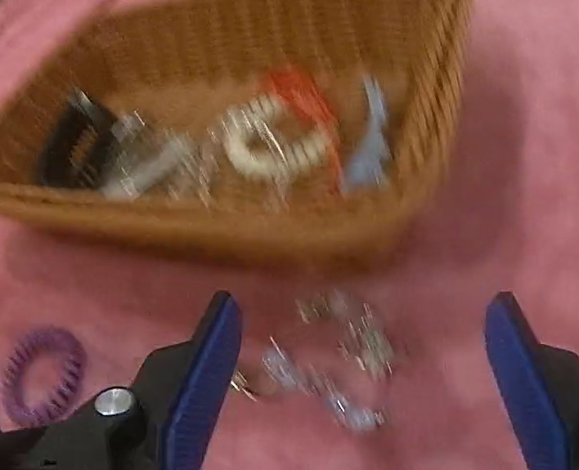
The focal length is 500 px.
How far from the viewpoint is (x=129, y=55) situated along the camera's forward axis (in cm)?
34.4

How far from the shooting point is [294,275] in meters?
0.213

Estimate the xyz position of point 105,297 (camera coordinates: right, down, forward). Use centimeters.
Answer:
(-9.3, 3.2, 24.0)

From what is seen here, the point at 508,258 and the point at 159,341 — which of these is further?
the point at 159,341

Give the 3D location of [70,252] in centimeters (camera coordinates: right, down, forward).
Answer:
(-12.5, 1.2, 26.8)

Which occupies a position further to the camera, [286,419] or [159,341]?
[159,341]

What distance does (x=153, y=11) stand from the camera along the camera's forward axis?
318mm

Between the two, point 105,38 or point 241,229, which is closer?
point 241,229

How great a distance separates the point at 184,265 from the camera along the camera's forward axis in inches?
9.30

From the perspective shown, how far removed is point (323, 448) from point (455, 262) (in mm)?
87

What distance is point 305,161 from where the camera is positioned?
0.741 ft

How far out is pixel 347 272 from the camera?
0.668 ft

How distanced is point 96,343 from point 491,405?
6.82 inches

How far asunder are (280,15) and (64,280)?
0.197m

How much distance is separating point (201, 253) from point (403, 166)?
119mm

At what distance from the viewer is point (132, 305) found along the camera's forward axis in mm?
232

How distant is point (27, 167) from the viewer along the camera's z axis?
300mm

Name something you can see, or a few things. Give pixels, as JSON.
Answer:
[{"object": "purple tie", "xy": [40, 374]}, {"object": "blurred silver chain", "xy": [343, 370]}]
